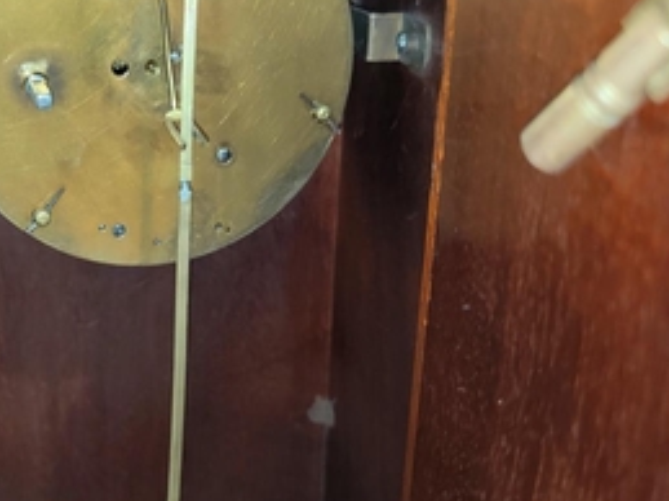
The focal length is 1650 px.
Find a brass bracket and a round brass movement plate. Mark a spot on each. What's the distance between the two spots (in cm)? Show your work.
Brass bracket: at (393, 37), depth ≈ 43.8 cm
Round brass movement plate: at (112, 32), depth ≈ 42.1 cm
Offset in the image plane ≈ 7.4 cm
Depth offset = 43.8 − 42.1 = 1.7 cm
Total distance = √(offset in the image plane² + depth offset²) = √(7.4² + 1.7²) = 7.6 cm
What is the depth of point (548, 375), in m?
0.348
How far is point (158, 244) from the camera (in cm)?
45.4
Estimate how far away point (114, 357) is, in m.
0.516
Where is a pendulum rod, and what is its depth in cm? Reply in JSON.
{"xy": [182, 254], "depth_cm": 43.4}
